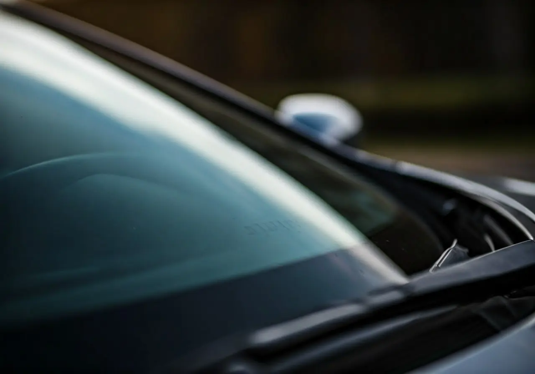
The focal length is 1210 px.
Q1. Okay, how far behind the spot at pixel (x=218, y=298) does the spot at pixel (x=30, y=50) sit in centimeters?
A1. 39cm

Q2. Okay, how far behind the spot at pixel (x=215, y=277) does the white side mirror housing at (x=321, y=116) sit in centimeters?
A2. 99cm

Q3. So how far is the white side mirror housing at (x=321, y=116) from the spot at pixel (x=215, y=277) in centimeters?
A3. 106cm

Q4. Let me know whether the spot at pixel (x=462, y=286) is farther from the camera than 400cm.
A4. Nope

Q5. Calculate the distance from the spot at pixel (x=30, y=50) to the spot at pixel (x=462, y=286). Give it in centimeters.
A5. 93cm

